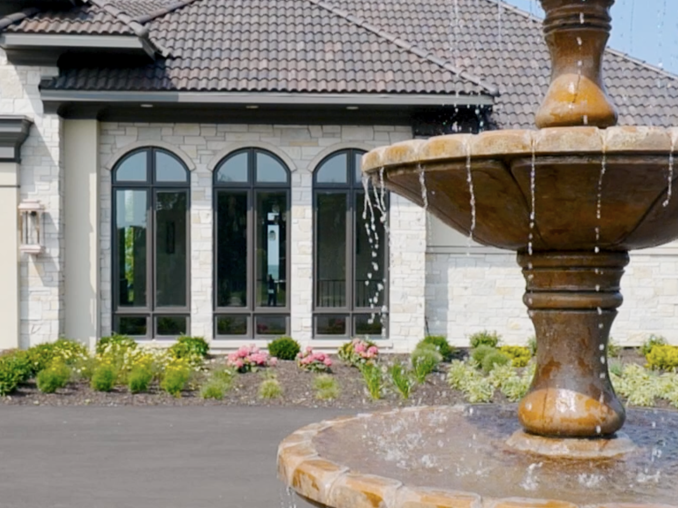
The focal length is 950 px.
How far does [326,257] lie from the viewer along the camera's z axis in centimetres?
1701

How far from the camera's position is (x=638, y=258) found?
1786 cm

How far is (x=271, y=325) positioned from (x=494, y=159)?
14179mm

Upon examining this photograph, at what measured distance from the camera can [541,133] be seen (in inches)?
107

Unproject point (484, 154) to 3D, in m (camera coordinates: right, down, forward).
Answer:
(0.42, -0.29, 2.79)

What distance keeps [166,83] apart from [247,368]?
16.6ft

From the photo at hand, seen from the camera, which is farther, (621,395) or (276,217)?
(276,217)

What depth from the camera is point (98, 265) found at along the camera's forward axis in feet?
54.0

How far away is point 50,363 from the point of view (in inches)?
524

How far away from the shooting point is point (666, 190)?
2867 mm

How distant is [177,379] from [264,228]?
4.93 m

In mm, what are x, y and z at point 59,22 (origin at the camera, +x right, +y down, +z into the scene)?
(-4660, -3857, 15684)

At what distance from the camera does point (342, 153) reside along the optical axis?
17.0 m

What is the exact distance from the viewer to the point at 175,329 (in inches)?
655

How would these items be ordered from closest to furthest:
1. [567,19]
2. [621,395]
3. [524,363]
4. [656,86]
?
1. [567,19]
2. [621,395]
3. [524,363]
4. [656,86]

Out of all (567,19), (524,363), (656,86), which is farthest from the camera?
(656,86)

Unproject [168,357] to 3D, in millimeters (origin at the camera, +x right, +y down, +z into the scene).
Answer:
(-2657, 1614, 14545)

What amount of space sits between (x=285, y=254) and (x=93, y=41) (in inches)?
192

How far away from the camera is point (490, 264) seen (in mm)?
17625

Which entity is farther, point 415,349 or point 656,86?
point 656,86

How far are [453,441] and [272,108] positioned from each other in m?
13.7

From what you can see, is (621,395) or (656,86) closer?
(621,395)

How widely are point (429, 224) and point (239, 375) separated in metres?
5.20
